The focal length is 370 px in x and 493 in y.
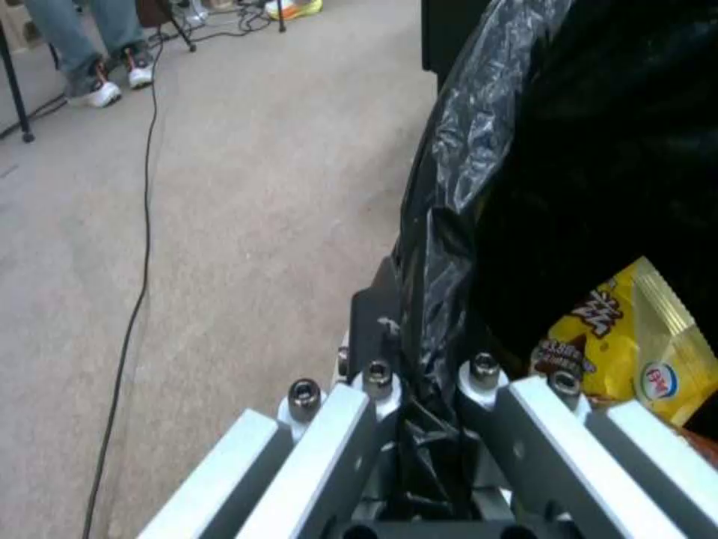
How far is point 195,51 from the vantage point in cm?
148.7

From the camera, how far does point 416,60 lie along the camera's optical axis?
45.77 inches

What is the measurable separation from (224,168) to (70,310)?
1.251ft

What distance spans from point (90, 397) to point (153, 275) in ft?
0.64

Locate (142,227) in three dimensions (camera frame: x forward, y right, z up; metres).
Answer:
(0.760, -0.454, 0.072)

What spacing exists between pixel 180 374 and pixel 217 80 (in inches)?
38.80

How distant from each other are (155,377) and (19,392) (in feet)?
0.70

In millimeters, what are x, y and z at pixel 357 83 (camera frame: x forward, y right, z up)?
(1091, -2, 426)

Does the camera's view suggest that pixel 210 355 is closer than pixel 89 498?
No

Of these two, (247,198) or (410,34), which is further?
(410,34)

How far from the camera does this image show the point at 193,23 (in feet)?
5.71

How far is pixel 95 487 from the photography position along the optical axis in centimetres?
40.2

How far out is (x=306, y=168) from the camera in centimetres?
81.6

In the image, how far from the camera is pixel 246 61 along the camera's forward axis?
133.6 centimetres

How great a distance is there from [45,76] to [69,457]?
5.244 ft

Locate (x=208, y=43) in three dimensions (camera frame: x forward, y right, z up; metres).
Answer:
(1.529, -0.636, 0.727)

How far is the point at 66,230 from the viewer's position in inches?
31.18

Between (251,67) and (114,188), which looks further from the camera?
(251,67)

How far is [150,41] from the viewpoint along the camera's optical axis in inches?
64.78

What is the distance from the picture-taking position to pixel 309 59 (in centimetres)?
127.2

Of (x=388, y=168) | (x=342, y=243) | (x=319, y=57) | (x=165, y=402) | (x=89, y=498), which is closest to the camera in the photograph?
(x=89, y=498)

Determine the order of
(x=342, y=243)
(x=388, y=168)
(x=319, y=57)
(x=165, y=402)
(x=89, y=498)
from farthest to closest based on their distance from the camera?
(x=319, y=57) → (x=388, y=168) → (x=342, y=243) → (x=165, y=402) → (x=89, y=498)

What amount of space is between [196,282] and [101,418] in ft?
0.67
